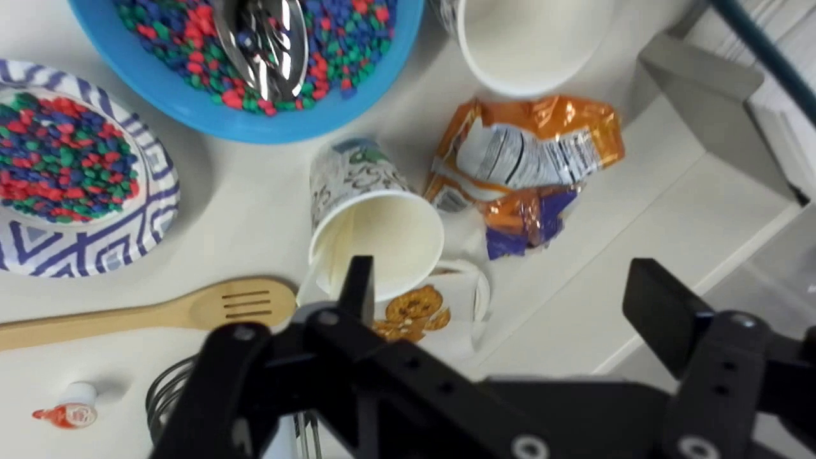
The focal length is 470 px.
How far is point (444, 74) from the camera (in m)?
0.356
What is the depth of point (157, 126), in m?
0.321
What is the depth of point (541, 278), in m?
0.535
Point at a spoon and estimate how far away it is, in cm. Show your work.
Location: (291, 51)
Edges: (224, 50), (308, 50)
Span in pixels = 308 − 224 = 84 px
Physical span ≈ 4.6 cm
Distance from the camera = focal length × physical span / span in pixels = 470 × 4.6 / 84 = 25.7 cm
